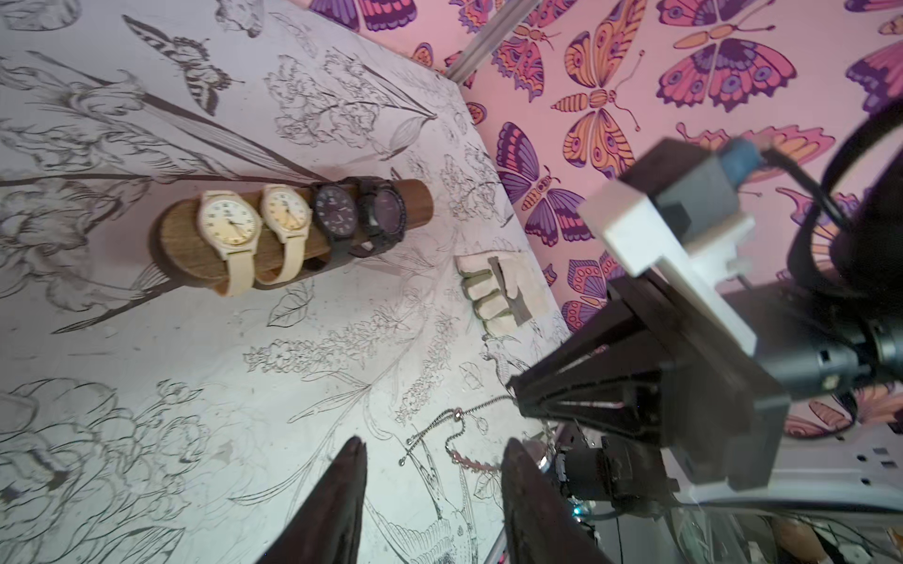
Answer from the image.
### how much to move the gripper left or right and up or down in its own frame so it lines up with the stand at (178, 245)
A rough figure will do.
Left 6in; up 1in.

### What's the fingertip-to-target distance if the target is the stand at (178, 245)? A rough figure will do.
Around 7in.

